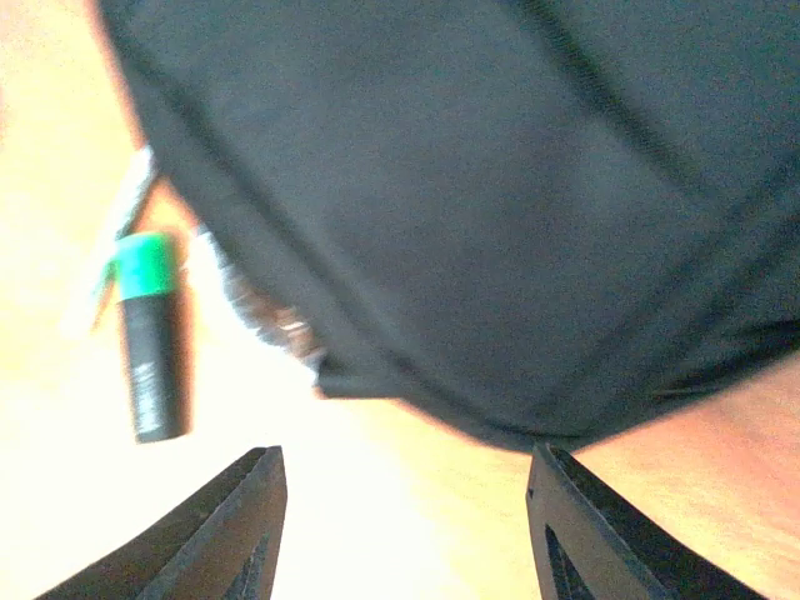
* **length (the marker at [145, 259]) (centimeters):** 10
